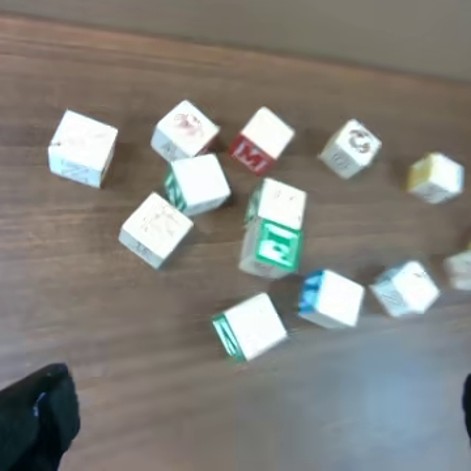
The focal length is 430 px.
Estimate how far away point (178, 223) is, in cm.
25.8
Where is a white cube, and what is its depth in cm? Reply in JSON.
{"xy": [280, 202], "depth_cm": 29.3}
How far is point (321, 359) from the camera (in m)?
0.30
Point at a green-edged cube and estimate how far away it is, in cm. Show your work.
Pixel: (249, 325)
Endpoints: (221, 343), (278, 314)
Size in the image = sqrt((278 - 221)^2 + (343 - 314)^2) = 64 px
Physical size: about 4.0 cm
Depth = focal length * physical size / size in the image = 430 * 4.0 / 64 = 26.9 cm
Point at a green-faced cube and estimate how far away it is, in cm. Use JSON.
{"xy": [275, 249], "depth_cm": 28.0}
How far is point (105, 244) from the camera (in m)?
0.27
